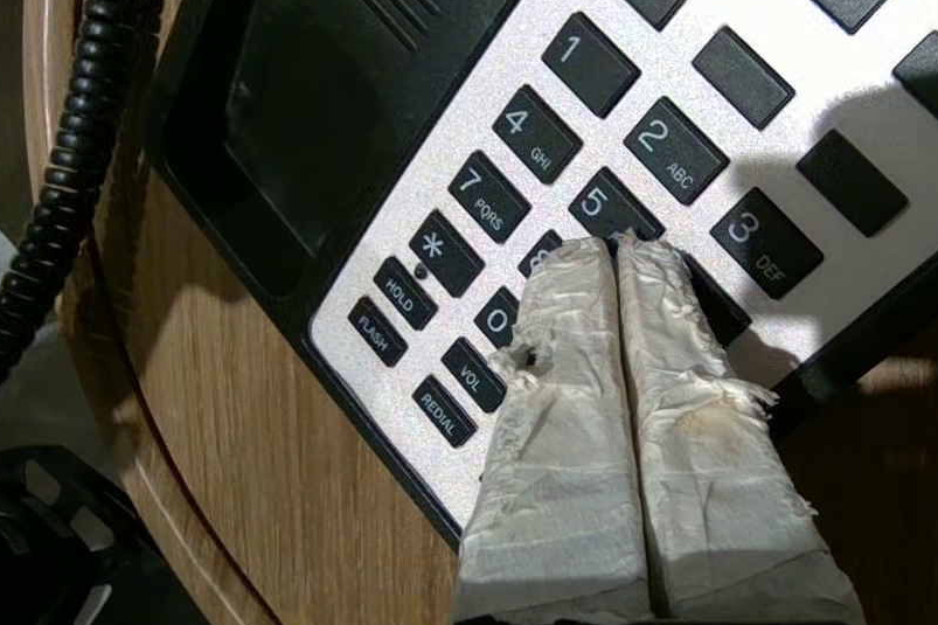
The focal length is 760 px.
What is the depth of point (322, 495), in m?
0.217
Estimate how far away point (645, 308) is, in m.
0.107
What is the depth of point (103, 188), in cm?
24.8
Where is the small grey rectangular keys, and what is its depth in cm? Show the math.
Pixel: (543, 137)
Edges: (516, 155), (557, 114)
Apparent size = √((557 − 516)² + (155 − 114)²) = 58 px
True size ≈ 1.1 cm
Distance = focal length × true size / apparent size = 760 × 1.1 / 58 = 14.4 cm
